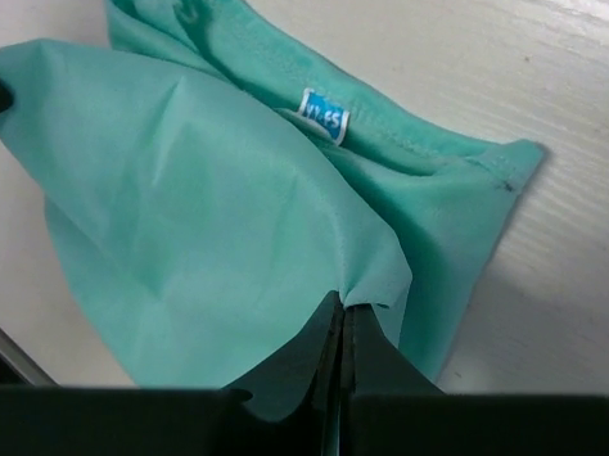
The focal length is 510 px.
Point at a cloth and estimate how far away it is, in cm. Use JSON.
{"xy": [210, 204], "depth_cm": 20.5}
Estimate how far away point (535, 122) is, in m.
0.157
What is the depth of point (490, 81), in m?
0.161
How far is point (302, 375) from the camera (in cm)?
8.5
